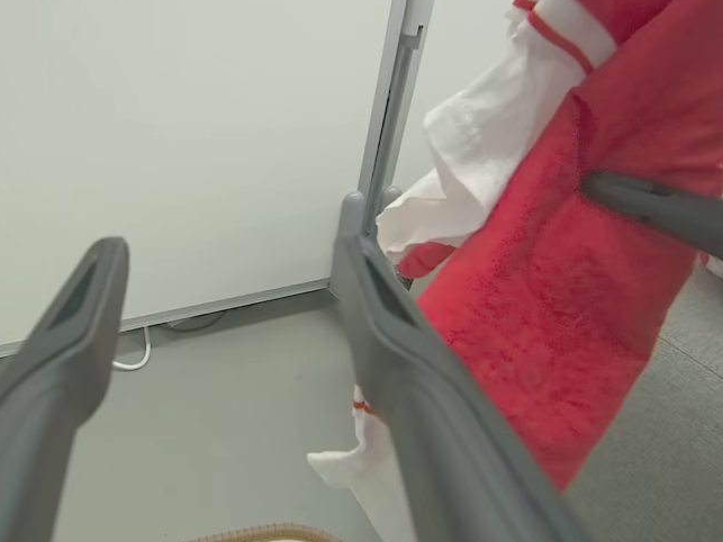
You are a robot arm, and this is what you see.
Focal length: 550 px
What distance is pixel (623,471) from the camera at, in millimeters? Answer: 498
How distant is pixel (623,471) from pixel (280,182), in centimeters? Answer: 53.4
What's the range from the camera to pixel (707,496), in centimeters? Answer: 44.9
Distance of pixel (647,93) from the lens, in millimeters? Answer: 200
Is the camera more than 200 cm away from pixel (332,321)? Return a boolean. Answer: false
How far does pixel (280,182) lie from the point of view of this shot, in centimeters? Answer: 81.0
